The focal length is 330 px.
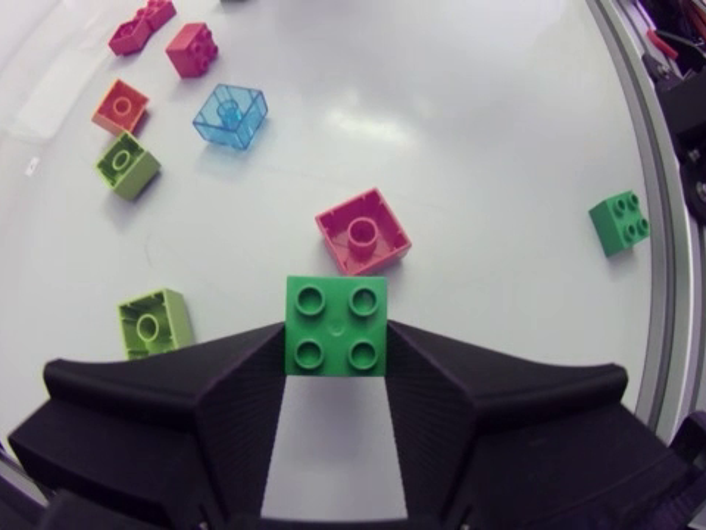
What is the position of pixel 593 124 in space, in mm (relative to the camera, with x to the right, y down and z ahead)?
(183, -100, 186)

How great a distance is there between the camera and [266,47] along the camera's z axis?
20.2 cm

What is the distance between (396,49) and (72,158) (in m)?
0.265

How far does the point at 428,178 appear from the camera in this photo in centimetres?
17.4

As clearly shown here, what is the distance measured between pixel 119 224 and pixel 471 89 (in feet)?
0.804

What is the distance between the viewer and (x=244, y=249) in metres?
0.166

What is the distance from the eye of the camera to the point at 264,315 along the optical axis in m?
0.158

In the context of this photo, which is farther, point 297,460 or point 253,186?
point 253,186

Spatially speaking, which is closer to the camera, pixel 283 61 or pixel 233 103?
pixel 233 103

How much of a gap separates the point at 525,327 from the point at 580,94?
7.51 inches

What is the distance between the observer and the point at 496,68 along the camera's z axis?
0.645 ft

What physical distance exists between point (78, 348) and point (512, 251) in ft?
0.861

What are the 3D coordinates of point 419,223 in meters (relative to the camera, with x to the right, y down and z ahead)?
(0.035, -0.021, 0.168)

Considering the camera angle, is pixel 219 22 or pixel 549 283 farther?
pixel 219 22

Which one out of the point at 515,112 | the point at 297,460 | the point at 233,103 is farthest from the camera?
the point at 515,112

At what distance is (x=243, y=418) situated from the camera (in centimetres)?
6.1

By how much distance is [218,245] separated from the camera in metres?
0.166

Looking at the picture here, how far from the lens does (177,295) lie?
0.149 meters

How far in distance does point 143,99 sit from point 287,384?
0.210 m

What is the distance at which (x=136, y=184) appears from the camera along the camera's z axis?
16.5 cm

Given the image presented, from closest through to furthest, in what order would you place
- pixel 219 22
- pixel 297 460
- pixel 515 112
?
pixel 297 460 < pixel 515 112 < pixel 219 22

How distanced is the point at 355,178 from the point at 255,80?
105mm

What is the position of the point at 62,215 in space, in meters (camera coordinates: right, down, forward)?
(-0.212, -0.031, 0.173)
